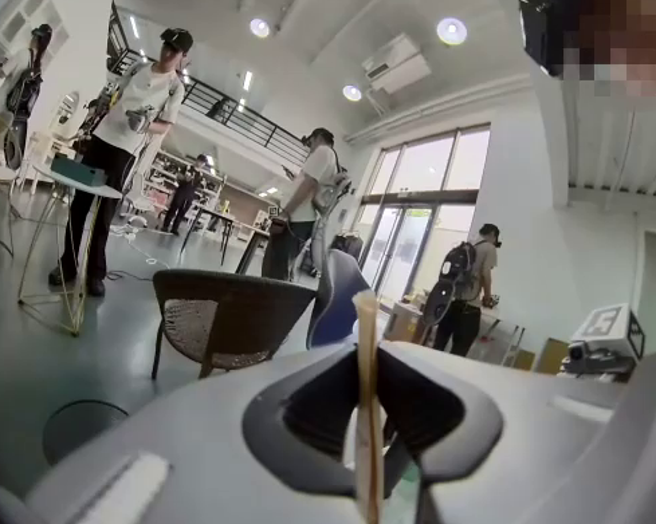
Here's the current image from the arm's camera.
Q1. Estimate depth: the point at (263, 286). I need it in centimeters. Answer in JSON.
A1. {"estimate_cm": 48.1}

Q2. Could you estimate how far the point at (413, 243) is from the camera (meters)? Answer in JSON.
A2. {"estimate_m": 3.777}

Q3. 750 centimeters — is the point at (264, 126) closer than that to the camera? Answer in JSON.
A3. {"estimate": true}

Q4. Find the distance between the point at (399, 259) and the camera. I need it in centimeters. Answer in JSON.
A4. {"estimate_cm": 400.0}

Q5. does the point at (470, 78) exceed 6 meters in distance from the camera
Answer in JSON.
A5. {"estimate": false}

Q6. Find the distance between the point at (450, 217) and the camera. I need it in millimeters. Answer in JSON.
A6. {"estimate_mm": 3220}

